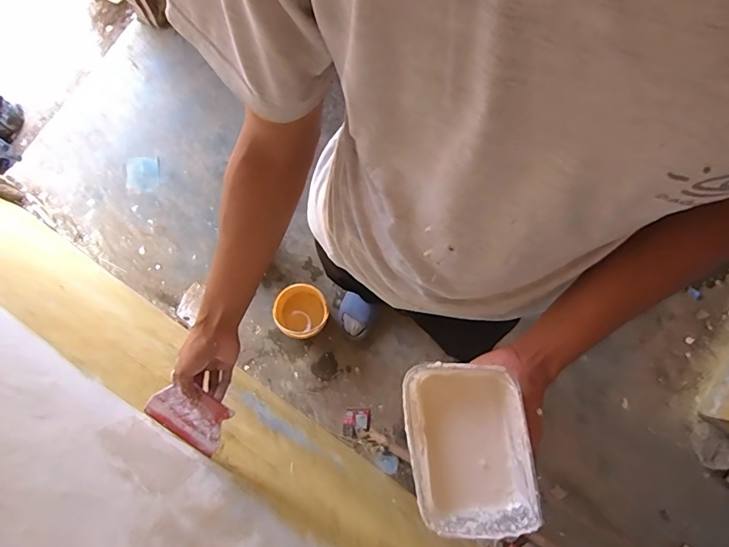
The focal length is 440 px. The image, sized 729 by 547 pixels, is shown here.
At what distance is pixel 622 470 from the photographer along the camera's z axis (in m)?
1.411

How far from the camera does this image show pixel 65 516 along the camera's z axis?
1.168 feet

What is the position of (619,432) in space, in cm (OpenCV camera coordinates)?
(77.3, 48.7, 142.5)

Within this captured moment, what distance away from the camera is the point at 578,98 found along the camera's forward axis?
0.221m

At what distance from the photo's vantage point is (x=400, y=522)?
3.471 feet

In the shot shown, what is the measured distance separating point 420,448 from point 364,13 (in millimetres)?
416

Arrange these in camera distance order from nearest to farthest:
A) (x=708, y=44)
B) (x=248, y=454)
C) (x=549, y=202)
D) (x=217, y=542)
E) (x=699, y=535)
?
(x=708, y=44) < (x=549, y=202) < (x=217, y=542) < (x=248, y=454) < (x=699, y=535)

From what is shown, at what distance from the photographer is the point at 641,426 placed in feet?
4.669

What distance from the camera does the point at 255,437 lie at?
2.904 feet

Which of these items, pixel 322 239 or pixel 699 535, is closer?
pixel 322 239

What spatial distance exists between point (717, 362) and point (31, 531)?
1771mm

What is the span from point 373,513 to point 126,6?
181.5cm

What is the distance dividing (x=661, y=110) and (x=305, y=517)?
69.6 centimetres

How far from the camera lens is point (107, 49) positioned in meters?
1.502

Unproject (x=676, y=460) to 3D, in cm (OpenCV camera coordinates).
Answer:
(92.2, 55.7, 140.0)

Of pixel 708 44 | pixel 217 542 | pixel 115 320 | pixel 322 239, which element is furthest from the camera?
pixel 115 320

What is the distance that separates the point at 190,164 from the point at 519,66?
1440 millimetres

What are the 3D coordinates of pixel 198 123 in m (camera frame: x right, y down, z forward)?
(-0.565, -0.510, 1.471)

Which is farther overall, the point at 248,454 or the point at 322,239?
the point at 248,454

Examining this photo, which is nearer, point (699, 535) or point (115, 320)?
point (115, 320)

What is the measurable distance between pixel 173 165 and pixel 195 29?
49.12 inches

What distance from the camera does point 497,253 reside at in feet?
1.257

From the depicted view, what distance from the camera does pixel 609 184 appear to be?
0.881 feet
